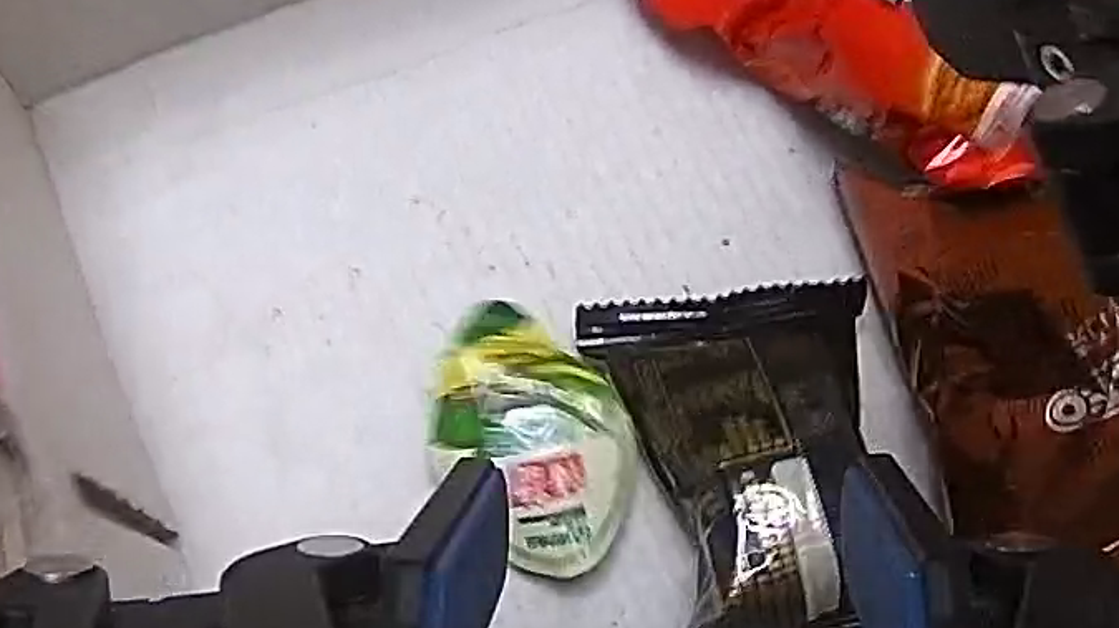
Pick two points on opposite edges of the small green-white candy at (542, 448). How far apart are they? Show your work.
True size ≈ 5.0 cm
Opposite edges: (458, 328), (612, 548)
Size in pixels = √((612 − 458)² + (548 − 328)²) = 269 px
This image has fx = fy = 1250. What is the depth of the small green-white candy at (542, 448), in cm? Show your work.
Depth = focal length × true size ÷ size in pixels = 1250 × 5.0 ÷ 269 = 23.2 cm
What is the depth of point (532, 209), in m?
0.255
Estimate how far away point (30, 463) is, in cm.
13.0
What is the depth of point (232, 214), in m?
0.242
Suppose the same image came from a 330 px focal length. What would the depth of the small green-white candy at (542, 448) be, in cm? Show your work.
Depth = focal length × true size ÷ size in pixels = 330 × 5.0 ÷ 269 = 6.1 cm
